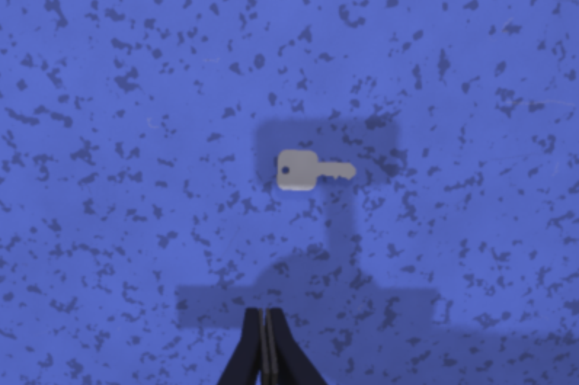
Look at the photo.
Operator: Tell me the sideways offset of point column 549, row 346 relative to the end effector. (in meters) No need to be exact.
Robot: right 0.17 m
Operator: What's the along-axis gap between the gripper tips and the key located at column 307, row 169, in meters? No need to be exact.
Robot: about 0.05 m
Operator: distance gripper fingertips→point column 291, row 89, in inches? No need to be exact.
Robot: about 4 in
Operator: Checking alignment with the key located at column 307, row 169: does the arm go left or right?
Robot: right
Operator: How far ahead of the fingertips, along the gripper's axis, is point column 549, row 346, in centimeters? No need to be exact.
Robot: about 5 cm
